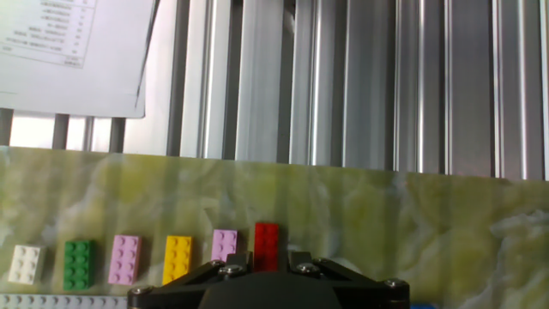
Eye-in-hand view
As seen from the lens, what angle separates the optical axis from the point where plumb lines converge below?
7 deg.
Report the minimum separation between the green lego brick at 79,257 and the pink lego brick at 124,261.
12 mm.
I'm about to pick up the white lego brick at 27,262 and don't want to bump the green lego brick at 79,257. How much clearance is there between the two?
15 mm.
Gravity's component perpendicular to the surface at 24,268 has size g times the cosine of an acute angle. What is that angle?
4 deg.
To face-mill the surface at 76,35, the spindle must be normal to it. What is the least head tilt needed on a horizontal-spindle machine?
88 deg.
